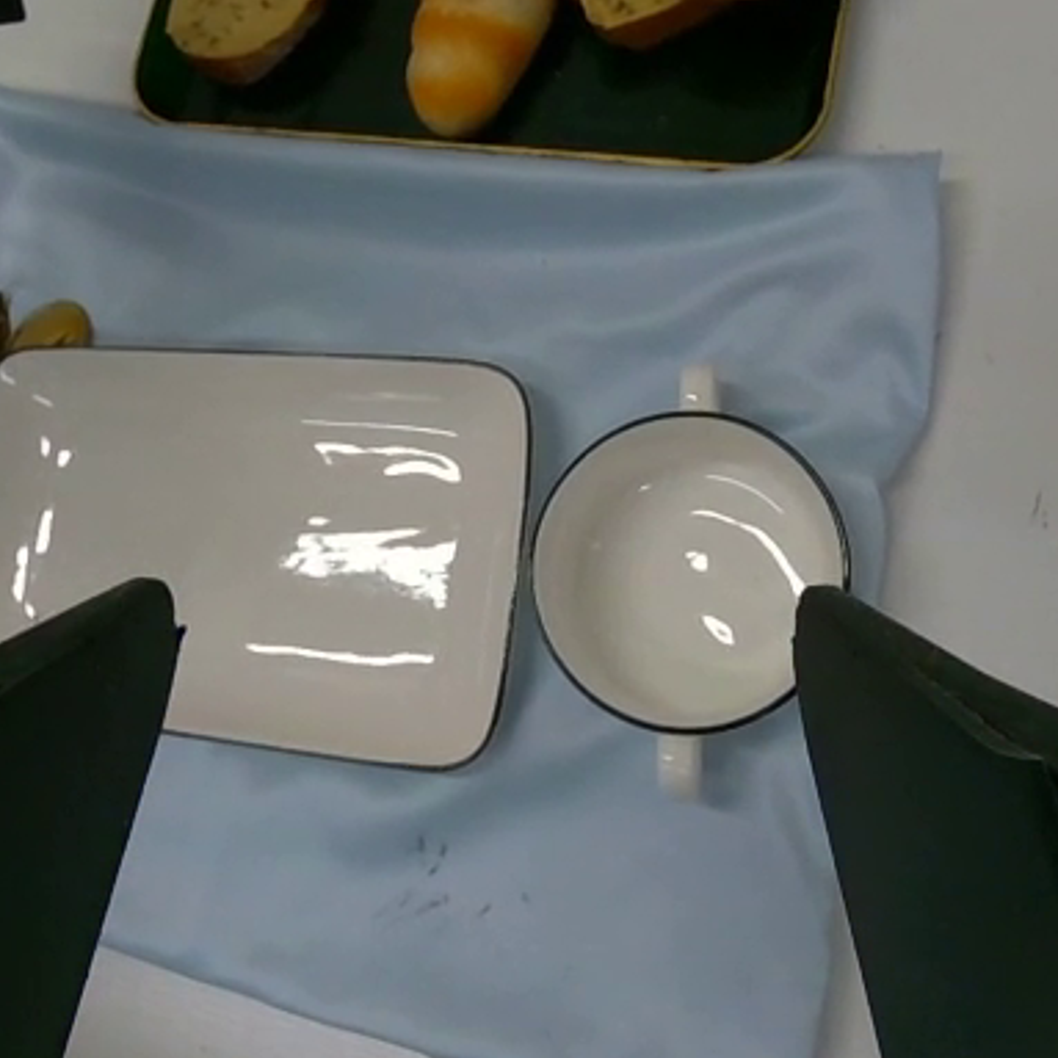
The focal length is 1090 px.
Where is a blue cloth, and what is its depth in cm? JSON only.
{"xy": [526, 918], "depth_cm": 39.2}
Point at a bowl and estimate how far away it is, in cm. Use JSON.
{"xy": [689, 573], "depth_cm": 38.7}
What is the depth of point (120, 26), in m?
0.533
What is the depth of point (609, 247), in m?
0.431
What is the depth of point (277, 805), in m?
0.422
